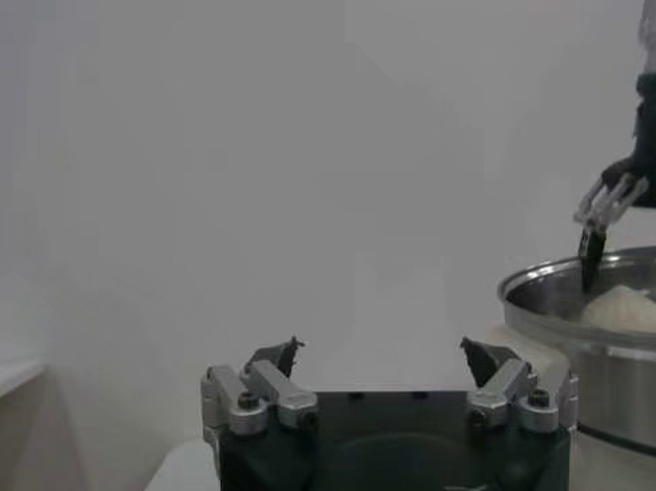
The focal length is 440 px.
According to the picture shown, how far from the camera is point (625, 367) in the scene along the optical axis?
23.6cm

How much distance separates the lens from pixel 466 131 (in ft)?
2.095

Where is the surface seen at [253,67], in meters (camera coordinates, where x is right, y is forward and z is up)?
(-0.104, 0.625, 0.250)

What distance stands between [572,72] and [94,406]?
88.3cm

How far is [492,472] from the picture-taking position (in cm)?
12.4

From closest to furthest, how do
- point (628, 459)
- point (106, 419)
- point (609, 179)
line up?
1. point (628, 459)
2. point (609, 179)
3. point (106, 419)

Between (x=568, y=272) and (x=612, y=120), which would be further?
(x=612, y=120)

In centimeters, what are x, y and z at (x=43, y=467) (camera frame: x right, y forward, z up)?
(-44.1, 70.7, -34.5)

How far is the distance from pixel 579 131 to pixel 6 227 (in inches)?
33.71

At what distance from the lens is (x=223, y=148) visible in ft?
2.101

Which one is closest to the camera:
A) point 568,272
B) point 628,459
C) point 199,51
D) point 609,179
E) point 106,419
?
point 628,459

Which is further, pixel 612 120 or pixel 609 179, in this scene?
pixel 612 120

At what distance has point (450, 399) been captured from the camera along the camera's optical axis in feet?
0.544

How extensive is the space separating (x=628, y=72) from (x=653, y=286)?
1.296 feet

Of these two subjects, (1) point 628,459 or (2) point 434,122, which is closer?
(1) point 628,459

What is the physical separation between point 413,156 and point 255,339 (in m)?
0.363

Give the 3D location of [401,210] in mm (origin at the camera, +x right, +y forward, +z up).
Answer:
(111, 653, 53)

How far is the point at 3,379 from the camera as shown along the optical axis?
61.6 centimetres

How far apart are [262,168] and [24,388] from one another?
49.2 cm

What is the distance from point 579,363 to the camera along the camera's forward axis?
26.0 centimetres

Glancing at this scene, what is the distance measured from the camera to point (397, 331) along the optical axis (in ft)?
2.213

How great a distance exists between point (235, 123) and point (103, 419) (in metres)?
0.494

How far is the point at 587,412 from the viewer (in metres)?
0.263
